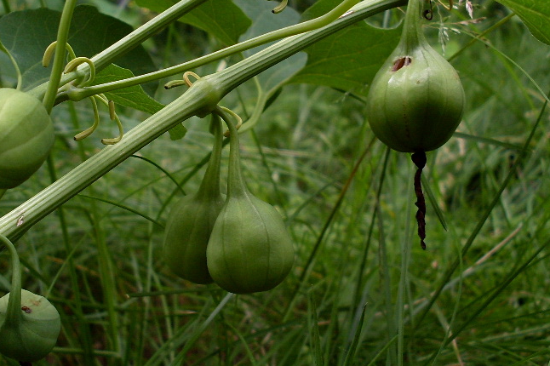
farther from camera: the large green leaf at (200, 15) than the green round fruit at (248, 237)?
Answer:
yes
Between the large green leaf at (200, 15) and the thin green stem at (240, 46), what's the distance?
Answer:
approximately 8.6 centimeters
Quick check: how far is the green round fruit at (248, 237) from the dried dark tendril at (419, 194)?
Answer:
approximately 4.7 centimeters
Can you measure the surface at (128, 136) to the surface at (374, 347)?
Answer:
approximately 18.2 centimeters
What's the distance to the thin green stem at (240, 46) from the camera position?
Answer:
approximately 25.0 centimeters
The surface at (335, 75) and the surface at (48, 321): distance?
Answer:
approximately 14.3 centimeters
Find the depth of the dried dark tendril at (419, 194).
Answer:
approximately 26.3 centimeters
